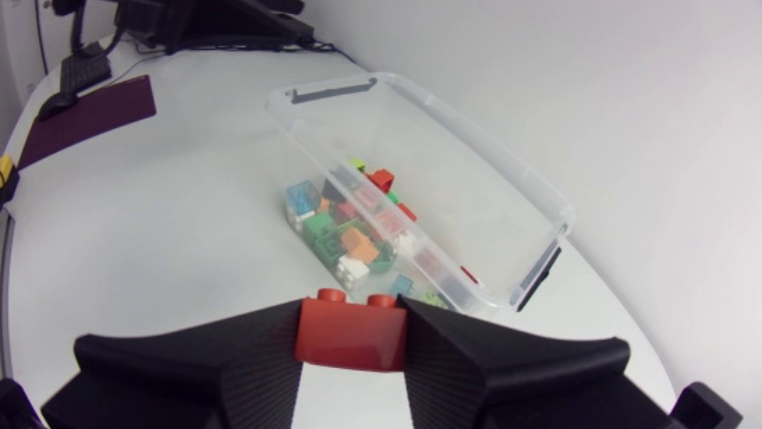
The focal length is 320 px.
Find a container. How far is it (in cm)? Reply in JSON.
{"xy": [407, 160], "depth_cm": 39.7}
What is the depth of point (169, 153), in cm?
45.0
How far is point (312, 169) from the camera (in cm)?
28.3
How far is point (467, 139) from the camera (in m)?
0.328
